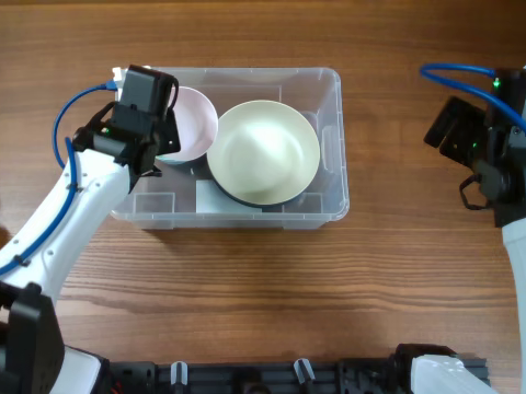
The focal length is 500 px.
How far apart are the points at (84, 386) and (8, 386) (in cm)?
23.4
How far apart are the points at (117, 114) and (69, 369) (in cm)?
31.0
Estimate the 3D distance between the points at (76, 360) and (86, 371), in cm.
5.1
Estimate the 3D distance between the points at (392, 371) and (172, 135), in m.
0.466
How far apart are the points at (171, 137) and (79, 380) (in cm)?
35.4
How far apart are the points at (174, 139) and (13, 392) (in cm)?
41.1
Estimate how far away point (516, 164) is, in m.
0.448
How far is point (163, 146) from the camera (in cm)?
74.2
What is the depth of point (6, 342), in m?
0.453
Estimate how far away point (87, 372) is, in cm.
65.3
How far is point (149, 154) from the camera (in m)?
0.591
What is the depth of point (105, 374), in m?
0.703
